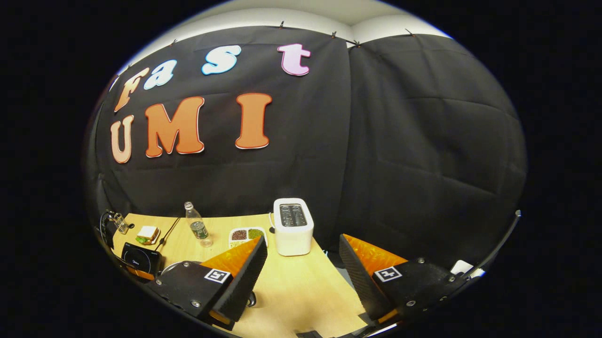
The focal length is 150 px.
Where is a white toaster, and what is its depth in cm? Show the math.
Position in the image: (293, 222)
Opposite edges: (274, 227), (313, 225)
Size in the image = sqrt((313 - 274)**2 + (227 - 225)**2) = 39 px
Real size ~ 11.2 cm
Depth = focal length * real size / size in the image = 150 * 11.2 / 39 = 43.1 cm
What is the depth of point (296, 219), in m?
0.439
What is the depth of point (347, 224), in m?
0.880
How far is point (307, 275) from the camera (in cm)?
34.8
